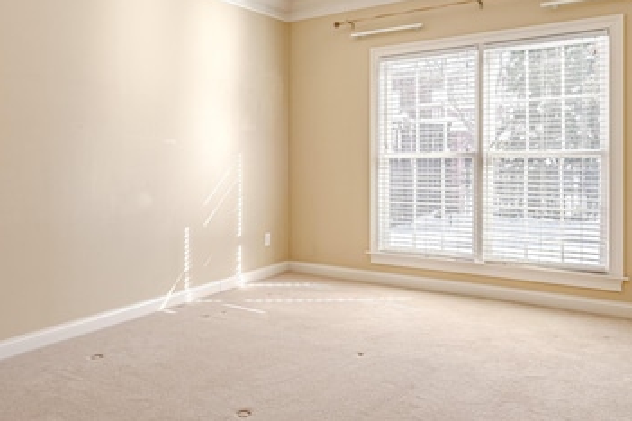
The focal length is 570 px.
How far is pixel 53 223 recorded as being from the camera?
11.5 ft

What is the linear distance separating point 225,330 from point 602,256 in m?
2.77

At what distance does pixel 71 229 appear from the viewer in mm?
3636

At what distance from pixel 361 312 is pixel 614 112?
2335mm

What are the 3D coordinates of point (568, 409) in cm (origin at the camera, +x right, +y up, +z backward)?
(116, -91, -287)

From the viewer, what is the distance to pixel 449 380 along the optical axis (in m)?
3.17

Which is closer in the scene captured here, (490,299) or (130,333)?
(130,333)

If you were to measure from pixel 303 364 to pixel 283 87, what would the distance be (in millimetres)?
3126

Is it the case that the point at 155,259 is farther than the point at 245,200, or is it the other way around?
the point at 245,200

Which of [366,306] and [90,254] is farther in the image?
[366,306]

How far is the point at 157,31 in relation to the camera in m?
4.14

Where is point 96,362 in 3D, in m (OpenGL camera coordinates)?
(-1.27, -0.86, -3.27)

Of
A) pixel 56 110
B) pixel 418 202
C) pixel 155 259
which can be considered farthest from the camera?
pixel 418 202

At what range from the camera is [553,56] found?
4.37 m

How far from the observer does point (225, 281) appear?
5.03 metres

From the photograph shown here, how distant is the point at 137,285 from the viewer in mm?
4151

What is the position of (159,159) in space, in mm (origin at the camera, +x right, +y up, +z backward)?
(-1212, 401, -4256)

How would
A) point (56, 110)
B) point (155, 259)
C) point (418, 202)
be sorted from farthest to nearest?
point (418, 202) → point (155, 259) → point (56, 110)

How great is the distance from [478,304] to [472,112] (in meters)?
1.55

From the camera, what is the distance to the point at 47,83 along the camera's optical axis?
3394 millimetres

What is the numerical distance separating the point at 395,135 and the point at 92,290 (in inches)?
114

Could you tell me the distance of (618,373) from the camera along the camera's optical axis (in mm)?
3325

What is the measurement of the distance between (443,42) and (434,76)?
299mm
